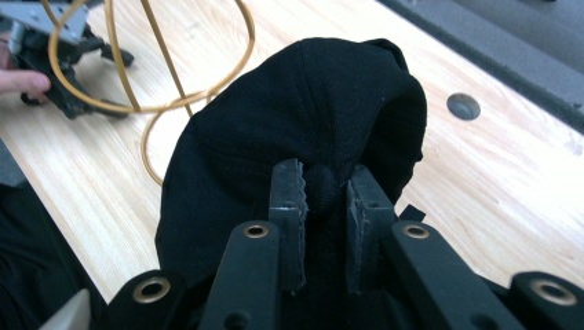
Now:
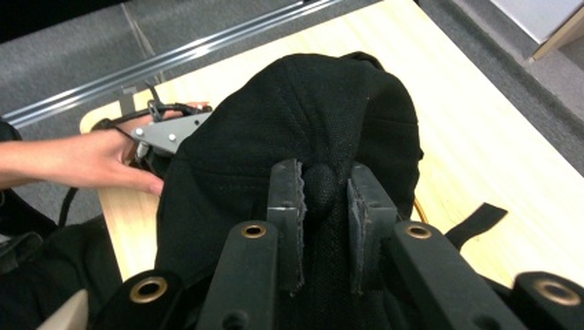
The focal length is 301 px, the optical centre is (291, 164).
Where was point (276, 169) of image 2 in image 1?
moved
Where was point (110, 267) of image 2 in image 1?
[30, 204]
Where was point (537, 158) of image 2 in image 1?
[388, 25]
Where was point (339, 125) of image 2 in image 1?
moved
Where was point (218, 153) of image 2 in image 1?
moved
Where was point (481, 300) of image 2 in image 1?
on the gripper
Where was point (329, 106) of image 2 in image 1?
moved
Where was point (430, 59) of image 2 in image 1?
out of view
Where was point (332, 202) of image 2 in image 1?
moved
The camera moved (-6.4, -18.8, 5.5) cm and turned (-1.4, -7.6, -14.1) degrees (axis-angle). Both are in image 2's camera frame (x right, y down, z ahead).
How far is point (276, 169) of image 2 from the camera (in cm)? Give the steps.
Match in image 1: it moved, so can't triangulate
Depth by eye ≈ 10.5 cm
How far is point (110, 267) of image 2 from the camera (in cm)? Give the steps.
Match in image 1: (30, 204)
Lens distortion: small
Corrected for the turn = (30, 204) rotated by (1.4, 7.6, 14.1) degrees = (92, 139)
Parallax in y = 139 - 267 = -128 px
Pixels from centre = 139 - 164 = -25 px
Depth = (focal length * move down - pixels from centre * move ahead) / parallax = (301 * (-18.8) - (-25) * 5.5) / (-128) = (-5658.8 - (-137.5)) / (-128) = -5521.3 / (-128) = 43.1 cm
